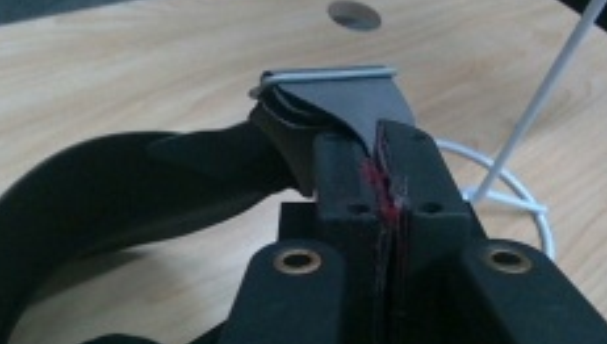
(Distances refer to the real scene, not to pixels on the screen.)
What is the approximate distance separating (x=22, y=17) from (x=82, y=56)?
115.8 centimetres

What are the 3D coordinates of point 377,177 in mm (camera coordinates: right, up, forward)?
(13, -1, 97)

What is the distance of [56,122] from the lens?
356 millimetres

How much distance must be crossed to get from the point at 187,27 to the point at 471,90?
0.768 feet

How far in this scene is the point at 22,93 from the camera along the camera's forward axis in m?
0.367

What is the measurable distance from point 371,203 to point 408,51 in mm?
419

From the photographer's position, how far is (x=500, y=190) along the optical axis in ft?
1.271

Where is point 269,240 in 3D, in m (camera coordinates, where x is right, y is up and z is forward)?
(-0.019, -0.038, 0.323)

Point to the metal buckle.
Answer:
[337,77]

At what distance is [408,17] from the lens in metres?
0.527

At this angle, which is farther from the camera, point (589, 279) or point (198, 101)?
point (198, 101)

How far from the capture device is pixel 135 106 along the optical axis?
0.378 metres

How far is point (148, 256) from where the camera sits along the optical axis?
0.303 metres

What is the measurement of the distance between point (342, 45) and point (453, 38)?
11.3cm

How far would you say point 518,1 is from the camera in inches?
23.37

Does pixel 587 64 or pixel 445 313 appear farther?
pixel 587 64

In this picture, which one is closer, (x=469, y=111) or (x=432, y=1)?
(x=469, y=111)

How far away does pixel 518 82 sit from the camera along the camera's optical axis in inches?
19.05
